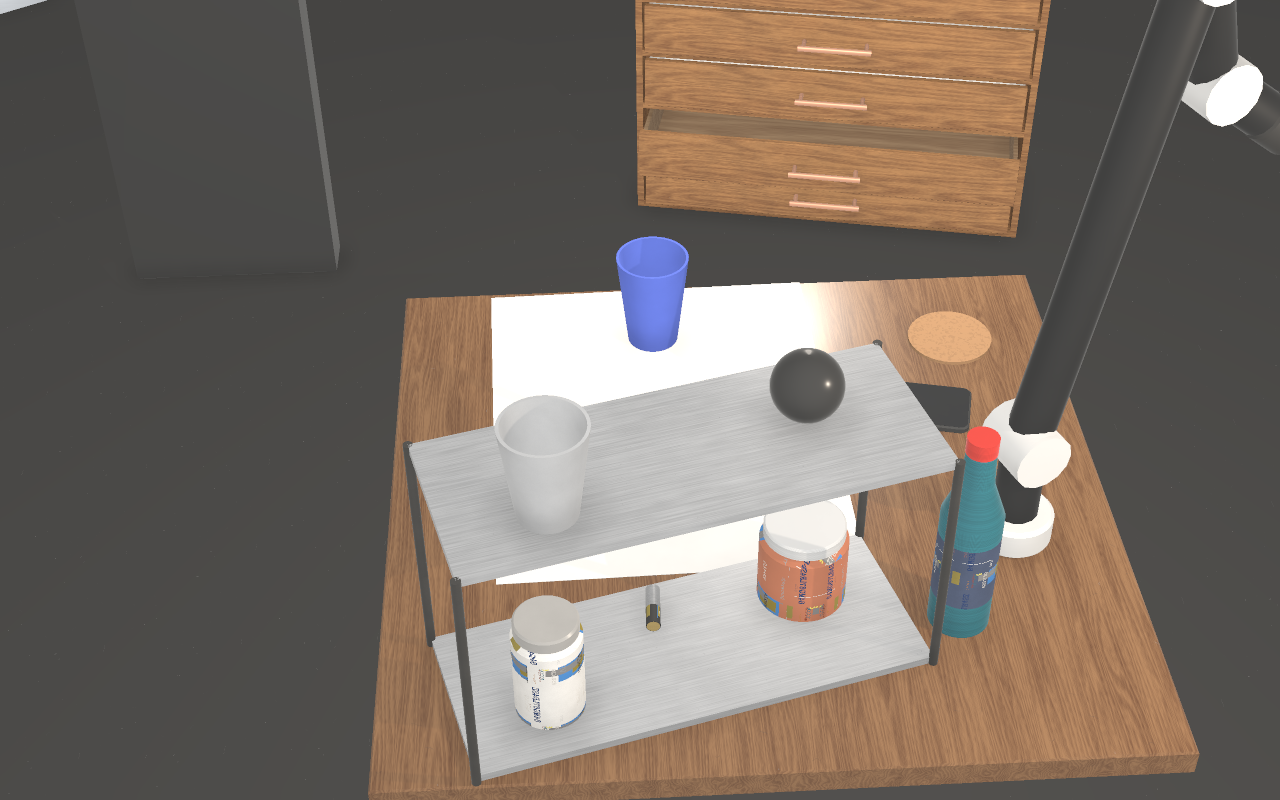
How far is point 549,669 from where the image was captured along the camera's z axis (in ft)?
5.285

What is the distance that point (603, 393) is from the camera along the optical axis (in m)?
2.053

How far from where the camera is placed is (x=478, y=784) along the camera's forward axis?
1632 millimetres

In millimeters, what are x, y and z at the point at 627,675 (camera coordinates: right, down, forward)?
(-12, 259, 1720)

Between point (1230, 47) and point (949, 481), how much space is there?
0.554 meters

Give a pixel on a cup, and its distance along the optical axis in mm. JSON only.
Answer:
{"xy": [652, 290], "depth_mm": 2040}

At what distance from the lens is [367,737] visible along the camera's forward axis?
2699 mm

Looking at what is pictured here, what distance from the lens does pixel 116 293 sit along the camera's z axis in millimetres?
3553

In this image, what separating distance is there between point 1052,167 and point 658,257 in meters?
1.987

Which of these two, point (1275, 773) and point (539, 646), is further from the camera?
point (1275, 773)

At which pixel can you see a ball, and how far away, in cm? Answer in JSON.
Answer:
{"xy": [807, 385], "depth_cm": 157.2}

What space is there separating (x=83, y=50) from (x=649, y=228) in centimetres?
152.6

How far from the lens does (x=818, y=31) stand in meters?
3.438

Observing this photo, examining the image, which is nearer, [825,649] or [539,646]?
[539,646]

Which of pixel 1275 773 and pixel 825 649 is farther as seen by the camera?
pixel 1275 773

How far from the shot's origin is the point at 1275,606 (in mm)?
2885

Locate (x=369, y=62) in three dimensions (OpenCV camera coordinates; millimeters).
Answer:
(-627, -783, 4237)

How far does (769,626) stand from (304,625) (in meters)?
1.292

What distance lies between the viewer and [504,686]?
1.711 meters
